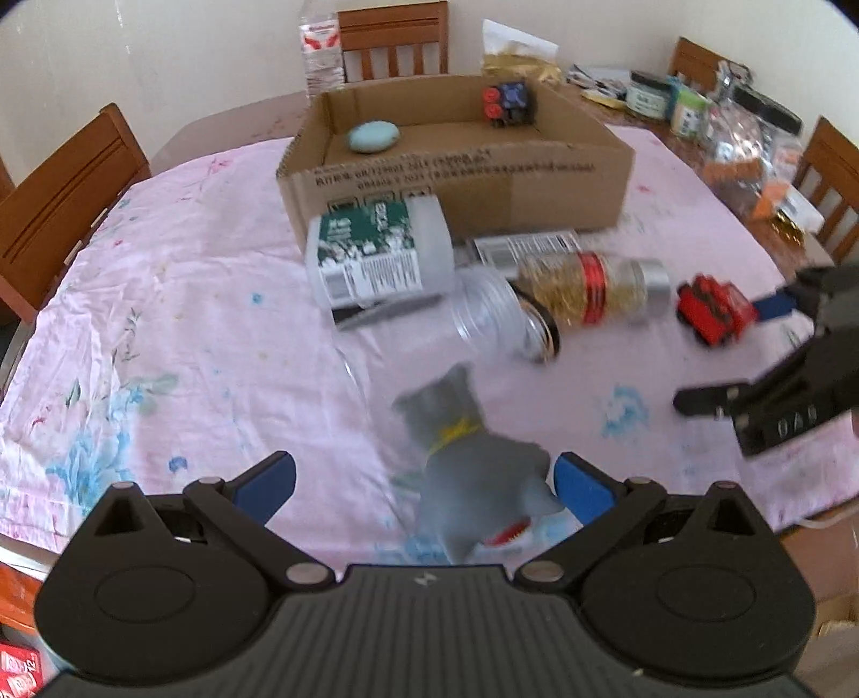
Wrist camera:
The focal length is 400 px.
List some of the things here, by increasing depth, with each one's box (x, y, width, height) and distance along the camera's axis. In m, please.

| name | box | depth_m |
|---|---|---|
| clear plastic jar | [520, 252, 151, 75] | 0.205 |
| cardboard box | [277, 76, 357, 175] | 0.240 |
| light blue oval object | [348, 121, 52, 33] | 0.353 |
| clear plastic bottle | [299, 0, 46, 98] | 0.436 |
| glass jar | [626, 71, 47, 50] | 0.449 |
| wooden chair | [339, 0, 109, 80] | 0.931 |

